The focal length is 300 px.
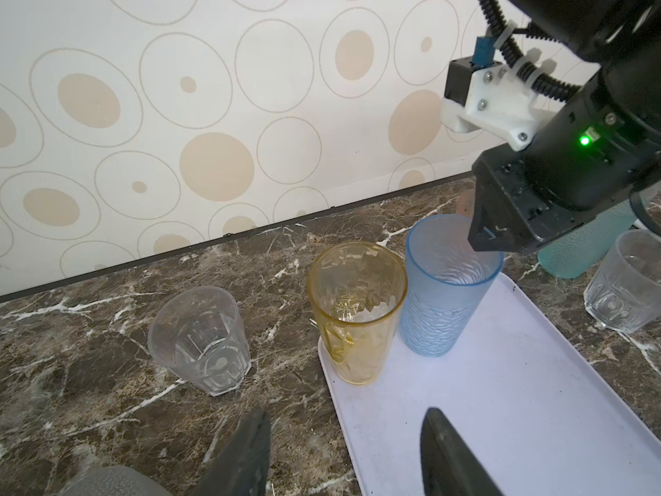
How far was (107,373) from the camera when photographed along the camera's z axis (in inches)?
14.57

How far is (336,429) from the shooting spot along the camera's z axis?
12.10 inches

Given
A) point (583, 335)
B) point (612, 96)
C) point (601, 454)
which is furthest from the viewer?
point (583, 335)

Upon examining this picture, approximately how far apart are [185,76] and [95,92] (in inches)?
3.99

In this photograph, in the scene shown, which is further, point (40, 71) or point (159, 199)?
point (159, 199)

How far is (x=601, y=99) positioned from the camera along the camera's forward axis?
0.150 m

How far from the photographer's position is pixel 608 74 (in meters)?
0.143

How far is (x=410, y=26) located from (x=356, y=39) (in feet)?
0.267

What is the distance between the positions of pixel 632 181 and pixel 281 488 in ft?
1.114

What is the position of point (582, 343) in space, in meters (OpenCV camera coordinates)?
(0.297, 0.105, 0.343)

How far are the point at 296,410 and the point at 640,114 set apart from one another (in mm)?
339

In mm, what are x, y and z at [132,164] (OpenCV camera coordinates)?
(-272, -107, 436)

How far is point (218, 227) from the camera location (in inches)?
20.98

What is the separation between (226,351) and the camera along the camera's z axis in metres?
0.292

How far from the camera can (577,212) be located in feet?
0.610

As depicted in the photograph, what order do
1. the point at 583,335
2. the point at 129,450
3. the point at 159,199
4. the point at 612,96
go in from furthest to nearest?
the point at 159,199
the point at 583,335
the point at 129,450
the point at 612,96

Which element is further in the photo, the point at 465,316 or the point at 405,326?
the point at 405,326

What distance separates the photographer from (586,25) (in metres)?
0.134

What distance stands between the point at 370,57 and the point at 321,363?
0.395m

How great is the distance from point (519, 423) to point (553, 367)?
7.8cm

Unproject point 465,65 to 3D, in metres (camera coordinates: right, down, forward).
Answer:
(0.100, -0.125, 0.222)

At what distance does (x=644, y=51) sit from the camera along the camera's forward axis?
12.8 cm
